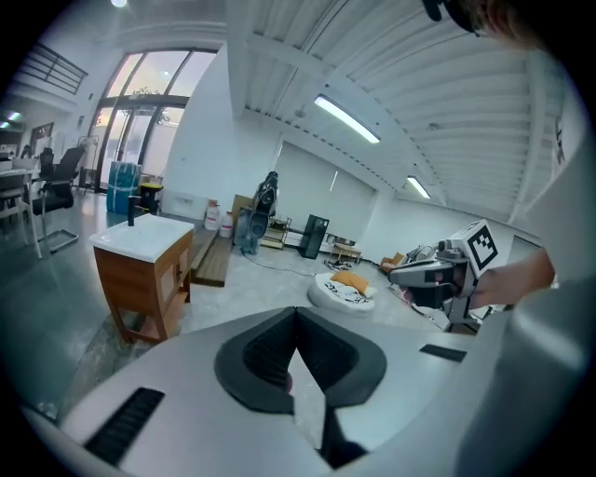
I want to know how far the spot at pixel (375, 146) is from the camera. -> ~2.43 m
Tell me how far into the scene the spot at pixel (294, 275) sits, measured from the camera. -> ~2.38 m
How far is the spot at pixel (210, 144) from where the picture was taken? -> ~2.37 m
Which is nearer in depth, the spot at pixel (282, 188) or the spot at pixel (230, 183)? -> The spot at pixel (230, 183)
Give me the range from the camera to the spot at pixel (299, 263). -> ~2.96 m
How far do you reckon the spot at pixel (333, 274) is from the spot at pixel (210, 144)? -> ~3.55 m
5 m — is the spot at pixel (333, 274) closer than that to the camera? True or false? -> True
